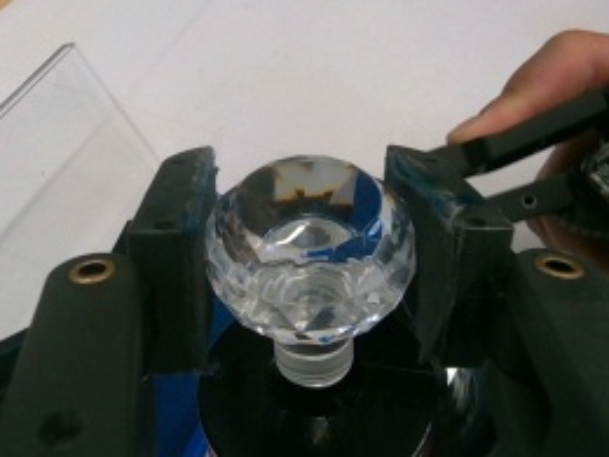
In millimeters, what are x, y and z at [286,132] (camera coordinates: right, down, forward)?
(-11, -59, 311)

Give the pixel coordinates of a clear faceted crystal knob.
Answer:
(310, 251)

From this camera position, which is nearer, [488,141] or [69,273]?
[69,273]

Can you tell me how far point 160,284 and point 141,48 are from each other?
0.321 metres

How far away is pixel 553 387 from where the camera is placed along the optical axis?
6.4cm

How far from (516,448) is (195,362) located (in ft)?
0.169

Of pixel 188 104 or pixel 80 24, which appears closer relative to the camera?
pixel 188 104

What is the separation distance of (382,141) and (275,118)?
6.8 centimetres

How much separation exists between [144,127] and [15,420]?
0.283 metres

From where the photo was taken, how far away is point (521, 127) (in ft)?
0.480

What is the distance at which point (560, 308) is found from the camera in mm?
70

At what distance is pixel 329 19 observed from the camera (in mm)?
377

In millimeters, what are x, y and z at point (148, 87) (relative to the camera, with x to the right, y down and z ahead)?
(-105, -94, 332)

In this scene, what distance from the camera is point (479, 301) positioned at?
8.7 cm

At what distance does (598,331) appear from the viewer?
66 mm

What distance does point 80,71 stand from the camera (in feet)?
0.720

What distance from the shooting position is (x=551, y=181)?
14.8cm

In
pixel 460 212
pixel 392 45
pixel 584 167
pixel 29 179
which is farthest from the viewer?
pixel 392 45
